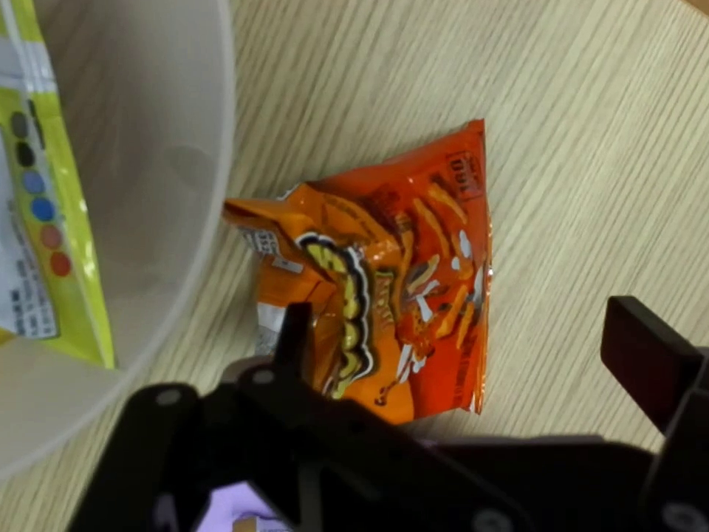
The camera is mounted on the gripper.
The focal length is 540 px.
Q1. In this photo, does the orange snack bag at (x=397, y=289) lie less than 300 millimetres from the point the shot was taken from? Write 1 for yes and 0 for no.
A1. 1

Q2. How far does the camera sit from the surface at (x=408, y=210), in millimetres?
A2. 165 millimetres

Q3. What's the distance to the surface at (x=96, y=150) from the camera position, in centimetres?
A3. 18.8 centimetres

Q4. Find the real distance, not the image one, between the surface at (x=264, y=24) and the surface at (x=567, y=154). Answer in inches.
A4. 5.1 inches

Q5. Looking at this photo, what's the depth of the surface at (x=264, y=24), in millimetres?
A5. 188 millimetres

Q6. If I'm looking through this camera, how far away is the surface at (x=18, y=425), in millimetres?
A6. 125 millimetres

